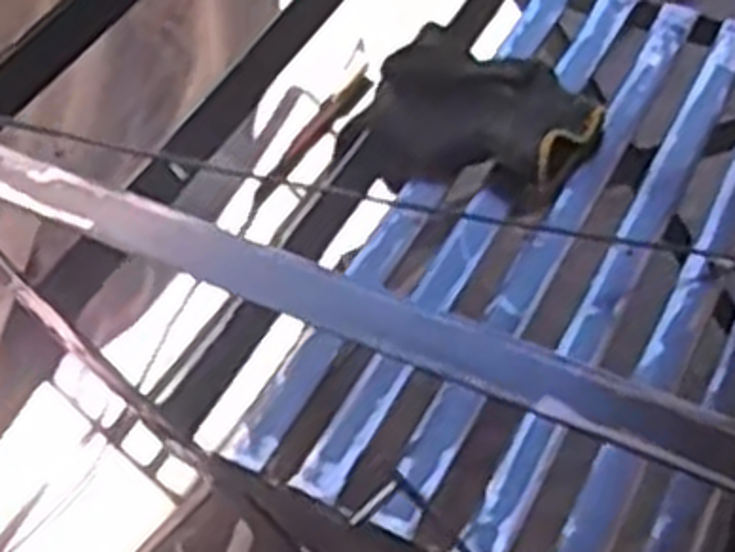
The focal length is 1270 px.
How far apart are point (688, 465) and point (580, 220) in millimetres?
301

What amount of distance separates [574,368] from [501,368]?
0.02 meters

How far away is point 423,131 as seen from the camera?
2.381 ft

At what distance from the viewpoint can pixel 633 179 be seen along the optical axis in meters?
0.70

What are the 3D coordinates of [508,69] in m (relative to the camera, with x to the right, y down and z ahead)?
(0.084, -0.124, 0.752)

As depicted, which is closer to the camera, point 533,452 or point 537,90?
point 533,452

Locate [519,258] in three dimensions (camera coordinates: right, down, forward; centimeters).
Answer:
(8.0, -0.9, 66.4)

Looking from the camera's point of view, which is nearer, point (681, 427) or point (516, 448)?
point (681, 427)

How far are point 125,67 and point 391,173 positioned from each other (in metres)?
0.50

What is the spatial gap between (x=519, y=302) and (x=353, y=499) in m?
0.14

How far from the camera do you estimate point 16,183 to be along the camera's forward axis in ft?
1.61

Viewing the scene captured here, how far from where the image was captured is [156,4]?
1147mm

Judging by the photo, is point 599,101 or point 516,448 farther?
point 599,101

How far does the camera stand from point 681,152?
2.324 ft

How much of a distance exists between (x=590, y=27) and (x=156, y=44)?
0.49 meters

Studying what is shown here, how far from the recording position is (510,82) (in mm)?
740

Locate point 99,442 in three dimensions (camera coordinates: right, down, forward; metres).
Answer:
(-0.221, 0.138, 1.070)

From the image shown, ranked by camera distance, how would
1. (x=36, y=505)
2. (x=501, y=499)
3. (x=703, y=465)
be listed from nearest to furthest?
(x=703, y=465) < (x=501, y=499) < (x=36, y=505)

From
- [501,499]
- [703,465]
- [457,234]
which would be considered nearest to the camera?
[703,465]

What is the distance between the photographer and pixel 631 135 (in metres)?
0.72

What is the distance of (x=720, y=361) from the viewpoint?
0.61 m

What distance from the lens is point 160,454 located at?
1.08 metres

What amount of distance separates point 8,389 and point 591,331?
582 mm
